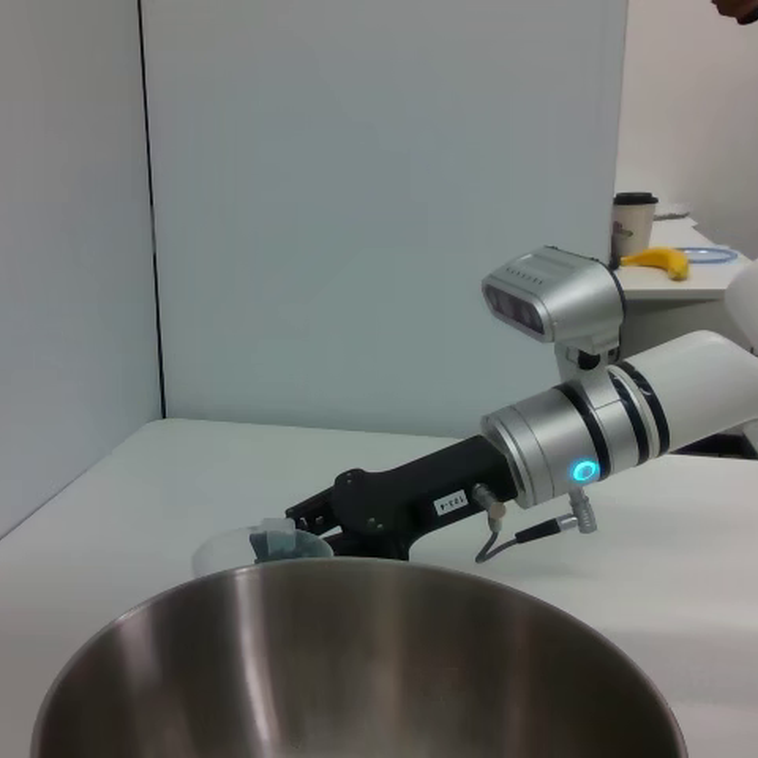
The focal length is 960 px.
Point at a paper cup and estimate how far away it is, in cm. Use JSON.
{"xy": [634, 218], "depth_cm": 185.3}
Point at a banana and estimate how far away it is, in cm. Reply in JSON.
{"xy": [660, 264], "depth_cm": 186.7}
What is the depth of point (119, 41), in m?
0.791
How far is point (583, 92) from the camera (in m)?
0.741
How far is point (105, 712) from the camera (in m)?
0.361
